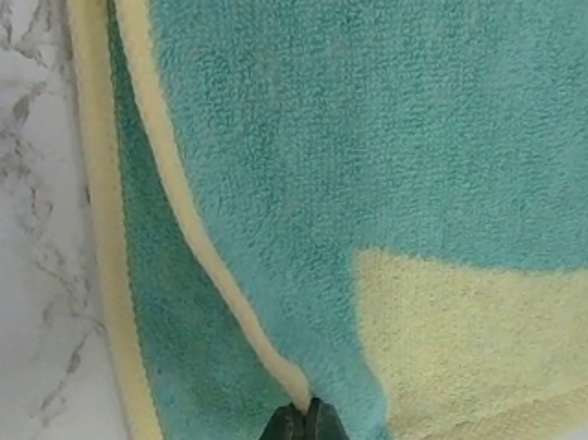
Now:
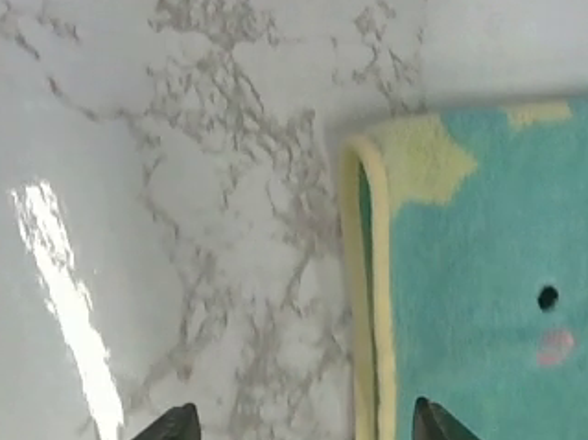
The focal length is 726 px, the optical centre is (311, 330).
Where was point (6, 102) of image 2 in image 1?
out of view
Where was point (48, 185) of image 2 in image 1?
out of view
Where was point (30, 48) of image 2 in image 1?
out of view
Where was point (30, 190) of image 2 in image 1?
out of view
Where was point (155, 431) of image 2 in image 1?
on the gripper
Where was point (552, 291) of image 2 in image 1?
out of view
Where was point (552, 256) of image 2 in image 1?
out of view
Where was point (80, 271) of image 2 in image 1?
out of view
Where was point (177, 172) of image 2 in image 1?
out of view
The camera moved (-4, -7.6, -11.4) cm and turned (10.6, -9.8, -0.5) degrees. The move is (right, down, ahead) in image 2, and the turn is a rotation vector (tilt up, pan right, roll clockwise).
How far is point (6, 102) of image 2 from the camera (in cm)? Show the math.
Same point in image 1: out of view, so can't triangulate
Depth ≈ 19.9 cm
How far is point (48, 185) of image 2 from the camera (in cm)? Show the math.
Same point in image 1: out of view, so can't triangulate
Depth ≈ 20.8 cm
